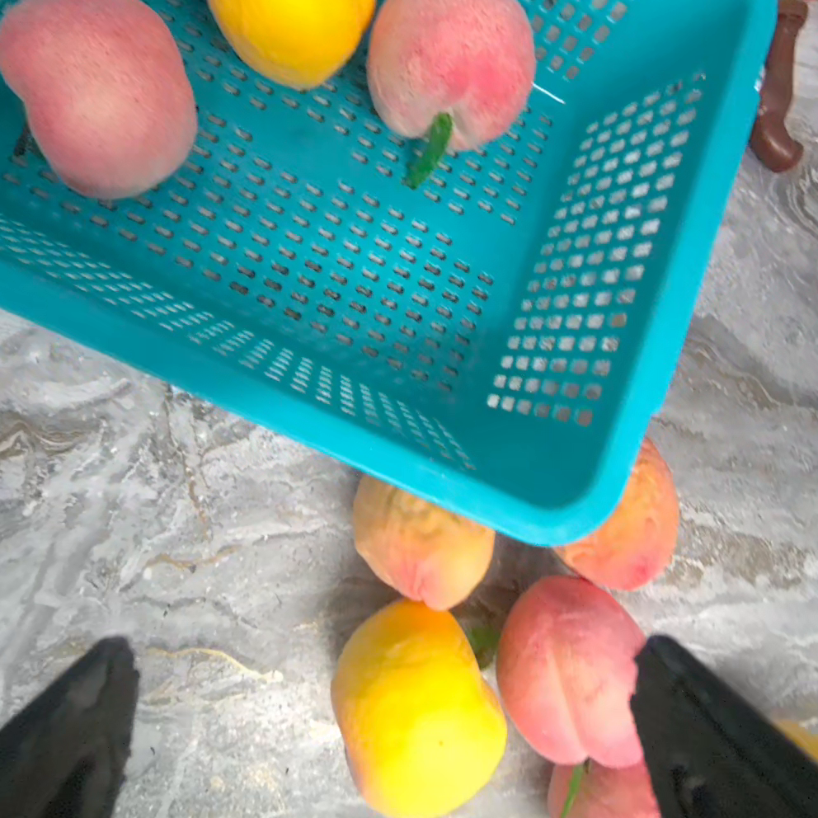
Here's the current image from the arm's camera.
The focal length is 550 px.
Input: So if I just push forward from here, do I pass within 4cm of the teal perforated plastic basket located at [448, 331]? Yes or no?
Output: No
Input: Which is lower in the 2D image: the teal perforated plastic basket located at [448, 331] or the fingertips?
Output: In the 2D image, the fingertips appear lower than the teal perforated plastic basket located at [448, 331].
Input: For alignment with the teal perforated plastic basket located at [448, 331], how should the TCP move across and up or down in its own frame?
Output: Go 1.3in to the right and 1.5in down.
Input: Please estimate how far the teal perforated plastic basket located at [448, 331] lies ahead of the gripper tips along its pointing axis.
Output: Still 8.7in.
